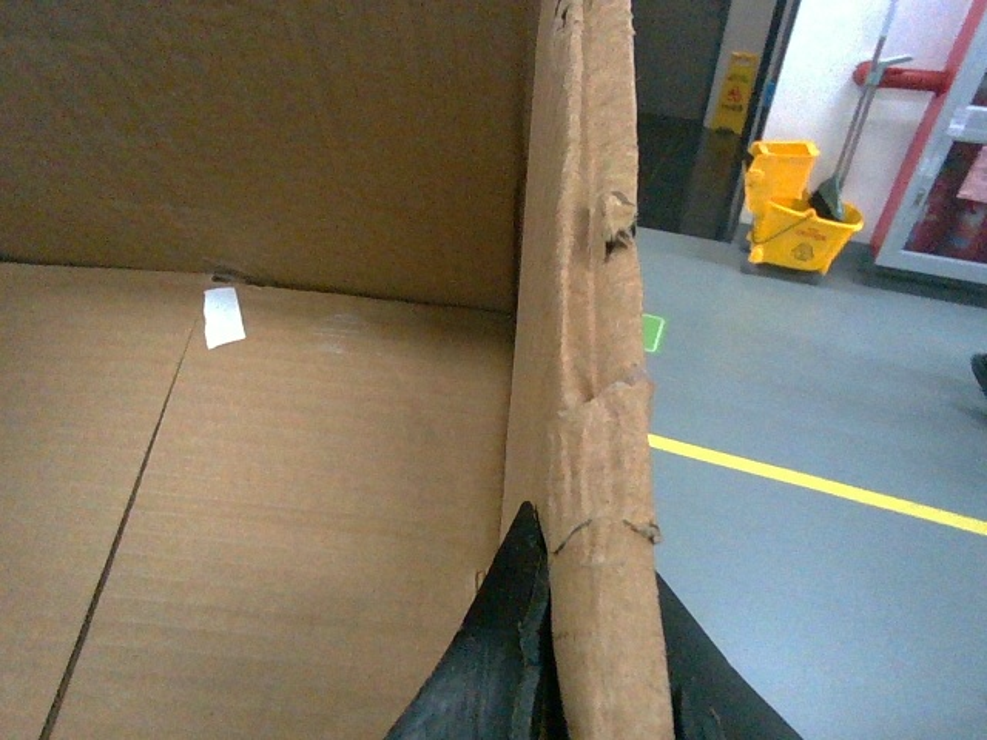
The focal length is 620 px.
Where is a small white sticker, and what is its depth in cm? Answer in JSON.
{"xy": [222, 316], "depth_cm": 28.7}
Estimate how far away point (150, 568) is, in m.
0.23
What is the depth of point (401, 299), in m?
0.29
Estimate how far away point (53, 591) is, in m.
0.23
